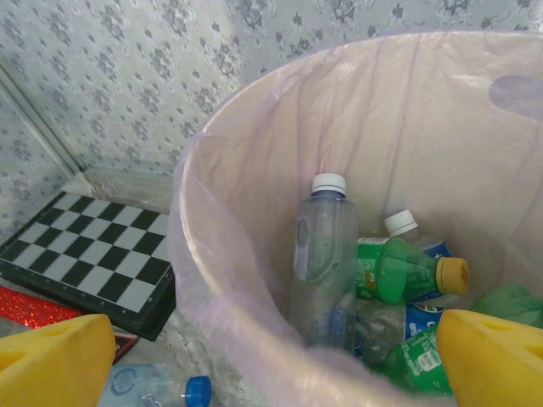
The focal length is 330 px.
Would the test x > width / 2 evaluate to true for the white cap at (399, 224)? Yes
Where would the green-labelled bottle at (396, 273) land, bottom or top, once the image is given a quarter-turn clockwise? Bottom
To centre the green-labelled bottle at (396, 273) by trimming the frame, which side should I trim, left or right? Left
